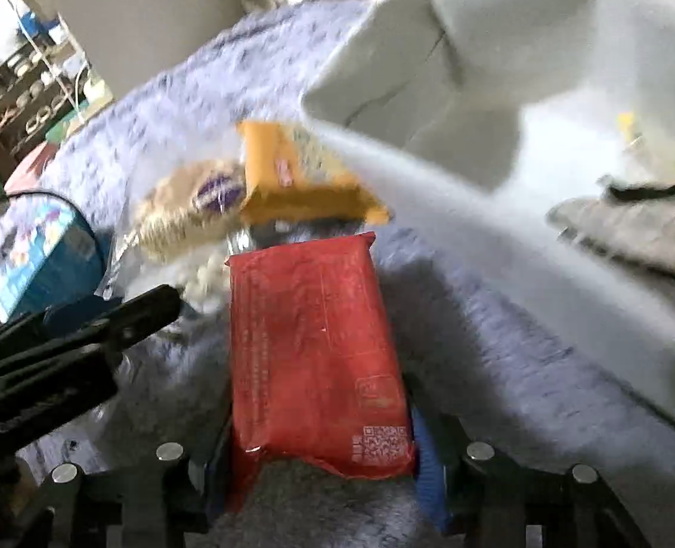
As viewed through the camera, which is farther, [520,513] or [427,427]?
[427,427]

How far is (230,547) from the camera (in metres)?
0.155

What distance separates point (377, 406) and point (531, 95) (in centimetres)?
23.2

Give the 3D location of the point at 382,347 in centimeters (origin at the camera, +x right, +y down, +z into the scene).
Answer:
(1.4, 2.2, 11.0)

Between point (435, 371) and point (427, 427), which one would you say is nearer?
point (427, 427)

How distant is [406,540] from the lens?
0.140 m

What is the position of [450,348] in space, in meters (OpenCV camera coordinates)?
(0.062, 0.040, 0.191)

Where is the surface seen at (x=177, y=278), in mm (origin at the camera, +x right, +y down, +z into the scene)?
(-115, 3, 247)

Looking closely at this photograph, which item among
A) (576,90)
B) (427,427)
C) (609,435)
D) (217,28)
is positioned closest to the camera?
(427,427)

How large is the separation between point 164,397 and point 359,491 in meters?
0.147

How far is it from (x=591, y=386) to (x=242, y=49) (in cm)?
64.9

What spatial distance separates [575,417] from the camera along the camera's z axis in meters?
0.150

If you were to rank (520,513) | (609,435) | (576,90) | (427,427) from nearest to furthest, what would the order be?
(520,513) → (427,427) → (609,435) → (576,90)

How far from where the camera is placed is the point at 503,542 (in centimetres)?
4.8

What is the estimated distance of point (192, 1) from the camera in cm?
55.1

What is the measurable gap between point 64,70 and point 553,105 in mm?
2396

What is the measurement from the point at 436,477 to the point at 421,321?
135 millimetres

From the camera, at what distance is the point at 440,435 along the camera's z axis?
0.270 ft

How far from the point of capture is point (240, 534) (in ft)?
0.523

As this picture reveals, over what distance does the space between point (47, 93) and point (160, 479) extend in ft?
8.488

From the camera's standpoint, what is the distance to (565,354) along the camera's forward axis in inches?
6.64

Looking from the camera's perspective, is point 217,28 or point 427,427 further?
point 217,28

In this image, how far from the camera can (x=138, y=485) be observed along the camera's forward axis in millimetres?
60
